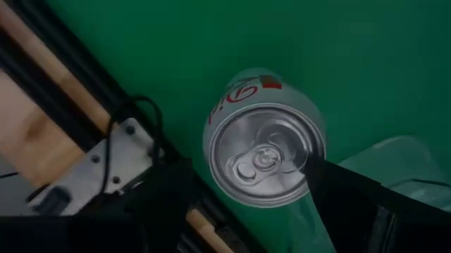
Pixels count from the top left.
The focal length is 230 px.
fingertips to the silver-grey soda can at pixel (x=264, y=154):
0.01 meters
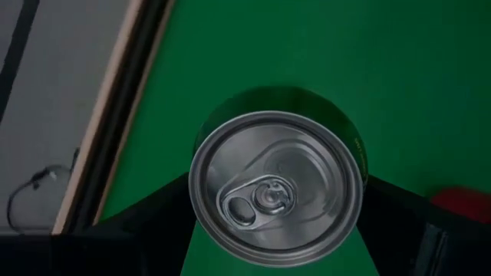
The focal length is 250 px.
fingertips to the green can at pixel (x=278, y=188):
0.03 meters
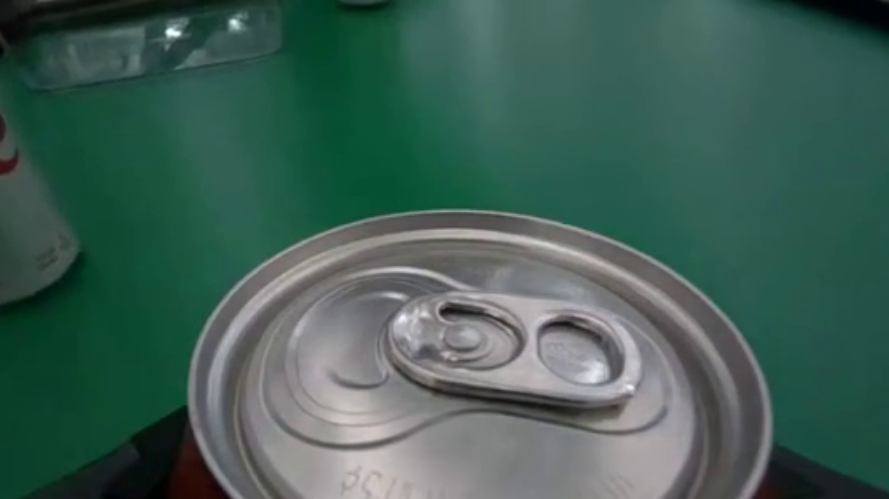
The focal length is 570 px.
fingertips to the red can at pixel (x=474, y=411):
0.05 meters
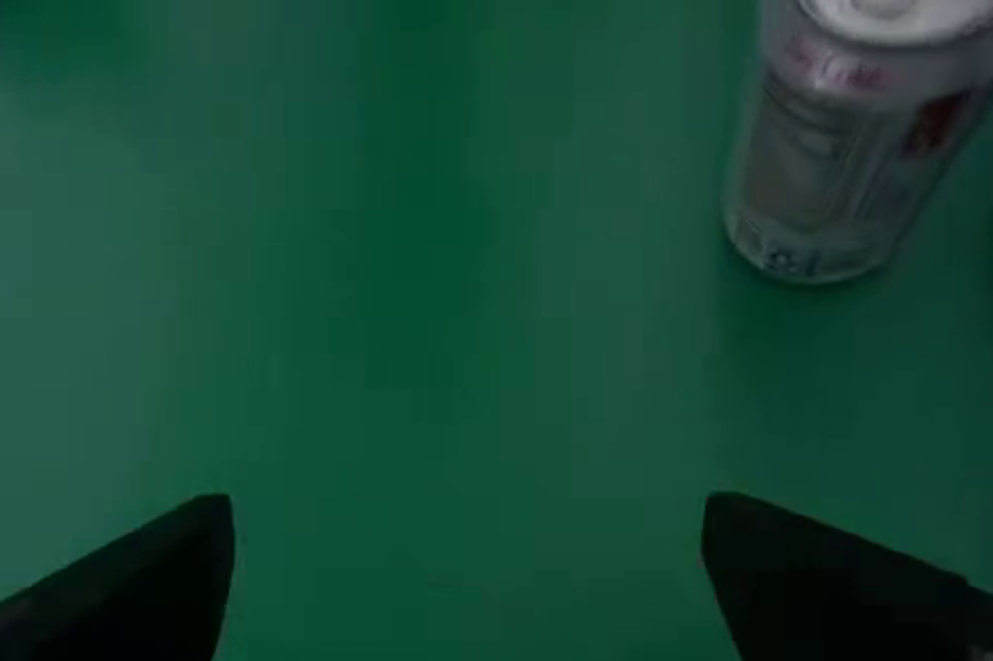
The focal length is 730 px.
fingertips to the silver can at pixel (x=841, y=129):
0.18 meters
